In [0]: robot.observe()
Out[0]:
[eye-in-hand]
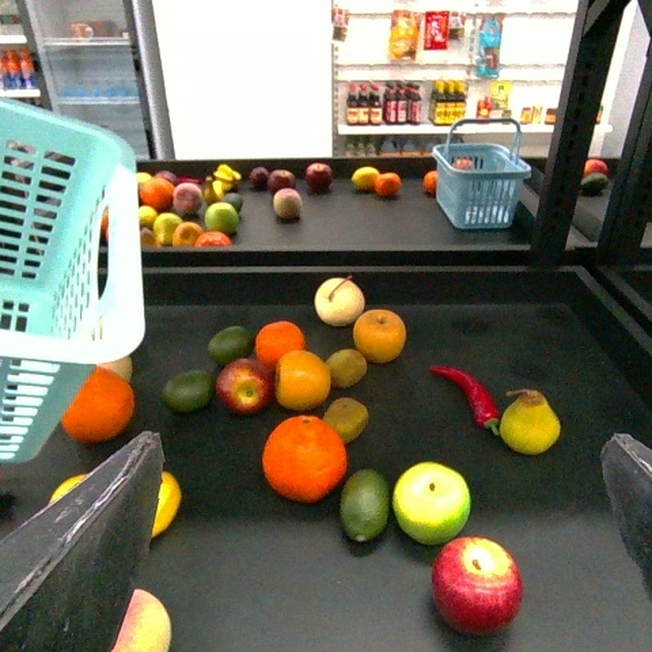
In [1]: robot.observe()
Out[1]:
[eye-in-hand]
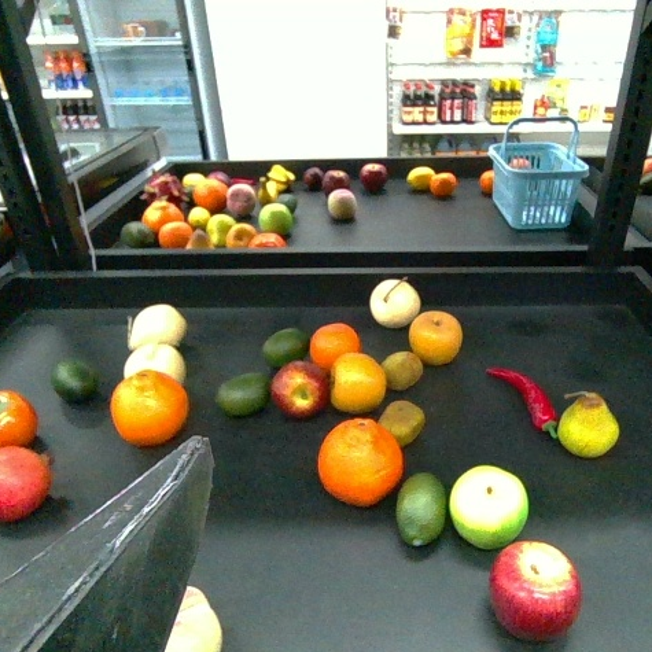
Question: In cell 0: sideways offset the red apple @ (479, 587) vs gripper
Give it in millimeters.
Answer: right 118

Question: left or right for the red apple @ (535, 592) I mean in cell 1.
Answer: right

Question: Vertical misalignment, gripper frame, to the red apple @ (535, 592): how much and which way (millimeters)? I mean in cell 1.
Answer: down 359

